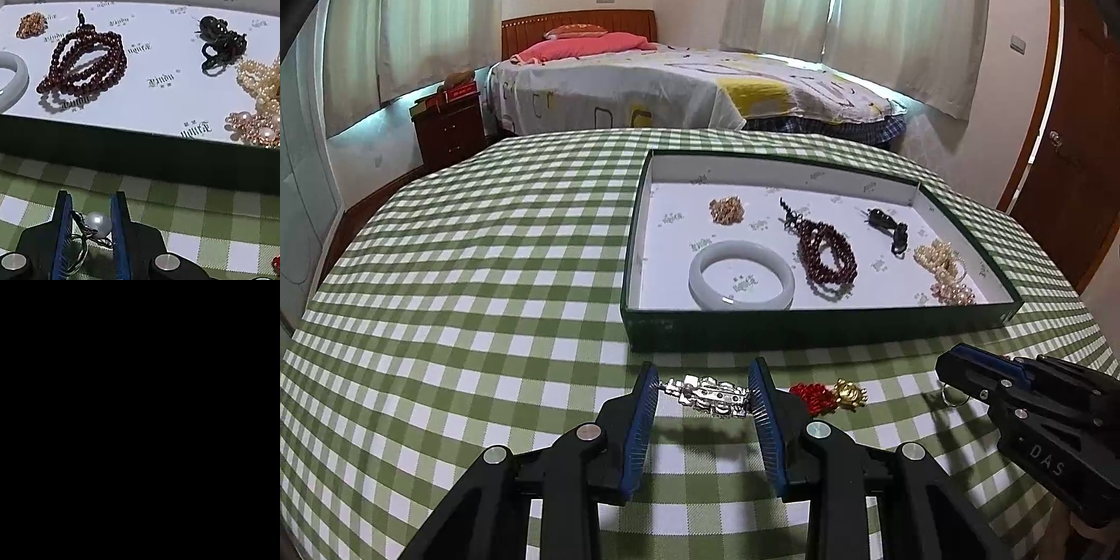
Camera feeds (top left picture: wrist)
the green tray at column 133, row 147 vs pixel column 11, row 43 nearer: the green tray at column 133, row 147
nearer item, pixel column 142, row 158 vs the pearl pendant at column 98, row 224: the pearl pendant at column 98, row 224
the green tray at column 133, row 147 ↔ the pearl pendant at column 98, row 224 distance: 3.9 centimeters
